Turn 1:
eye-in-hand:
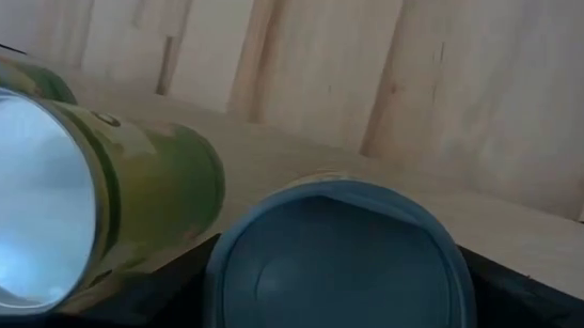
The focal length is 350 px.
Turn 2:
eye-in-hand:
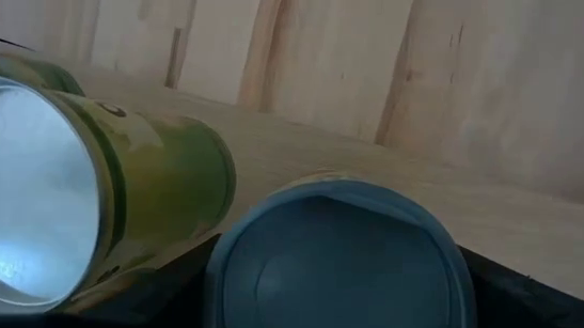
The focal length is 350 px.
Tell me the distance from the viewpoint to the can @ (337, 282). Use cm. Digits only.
8.9

